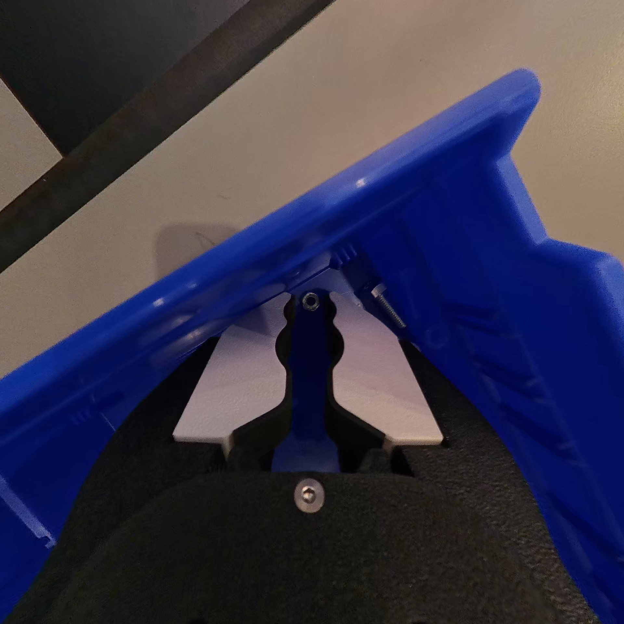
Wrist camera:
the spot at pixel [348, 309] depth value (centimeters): 11.2
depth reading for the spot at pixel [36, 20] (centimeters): 12.9
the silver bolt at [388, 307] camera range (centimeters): 14.0
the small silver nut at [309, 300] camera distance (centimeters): 14.7
